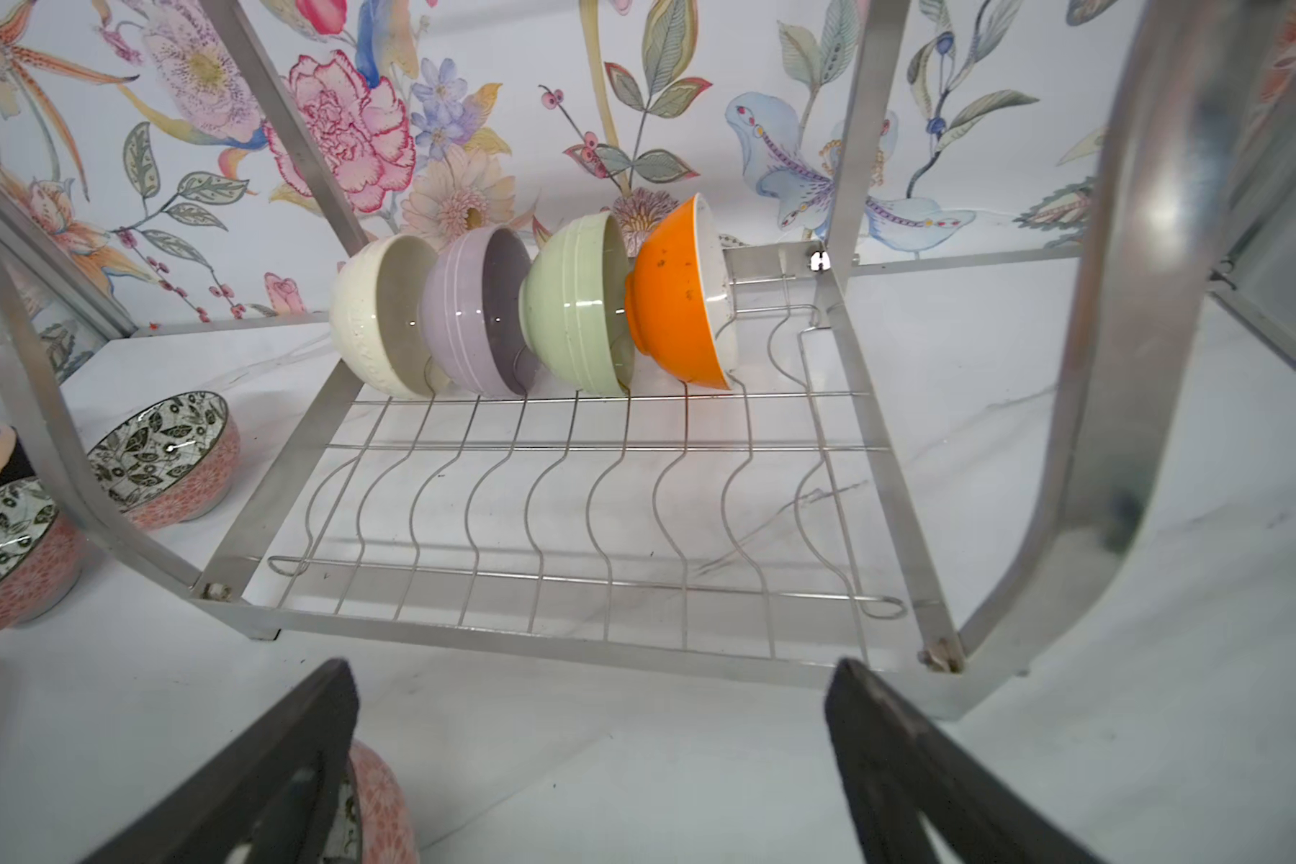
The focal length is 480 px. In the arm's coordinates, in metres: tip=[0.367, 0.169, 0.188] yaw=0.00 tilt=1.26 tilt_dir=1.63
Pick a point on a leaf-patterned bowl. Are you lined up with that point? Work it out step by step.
Leaf-patterned bowl: pixel (31, 562)
Spot straight below the gripper: (657, 817)
Gap right in the picture ≈ -0.395 m
Gap up in the picture ≈ 0.130 m
Picture right, in the arm's axes = (cos(yaw), sin(yaw)) = (cos(0.00), sin(0.00)) = (1.000, 0.000)
Picture up, in the arm's axes = (-sin(yaw), cos(yaw)) = (0.000, 1.000)
Move = gap right × picture right + gap up × picture up = -0.395 × (1.000, 0.000) + 0.130 × (0.000, 1.000) = (-0.395, 0.130) m
Goal = tip + move = (0.367, 0.169) + (-0.395, 0.130) = (-0.028, 0.299) m
Length of the move = √((-0.395)² + 0.130²) = 0.416 m
Lined up (within 0.02 m)? 0.416 ≥ 0.02, so no
